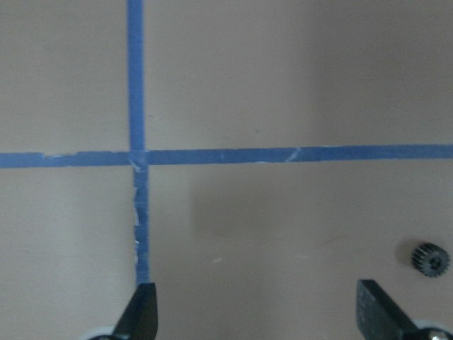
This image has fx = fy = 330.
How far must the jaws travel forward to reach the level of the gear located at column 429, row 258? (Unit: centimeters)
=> 6.3
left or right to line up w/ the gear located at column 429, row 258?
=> right
